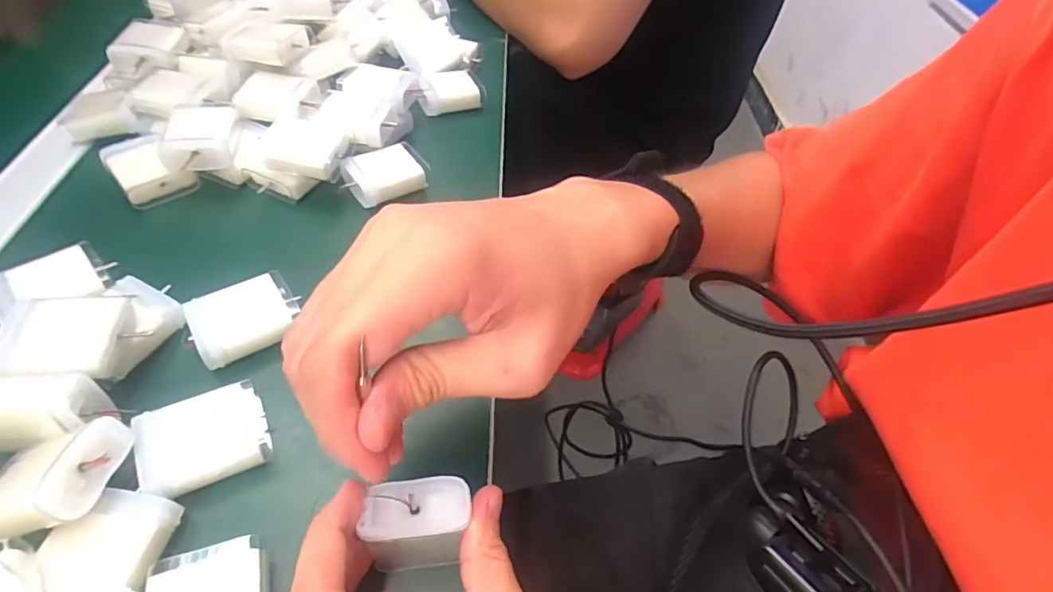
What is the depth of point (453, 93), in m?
0.445
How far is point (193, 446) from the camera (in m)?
0.244
